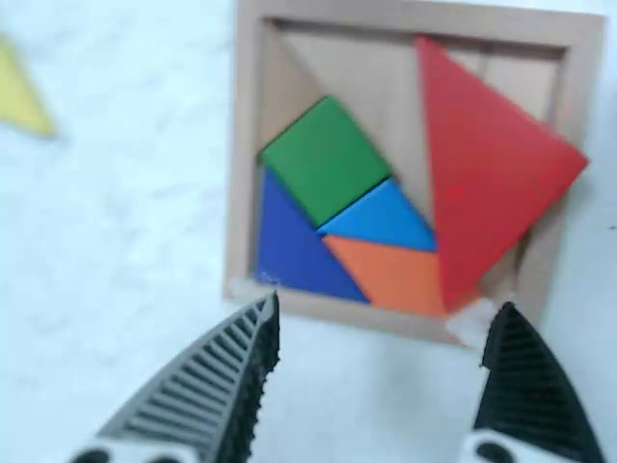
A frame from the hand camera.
The wooden tray @ (247, 145) appears at a camera distance of 0.18 metres.
Point (538, 418) appears at a camera distance of 0.09 metres.
Point (497, 379) appears at a camera distance of 0.10 metres.
Point (543, 17) appears at a camera distance of 0.15 metres.
Point (93, 422) appears at a camera distance of 0.23 metres.
Point (431, 36) appears at a camera distance of 0.16 metres.
From where the picture was taken, point (435, 265) is about 0.18 metres away.
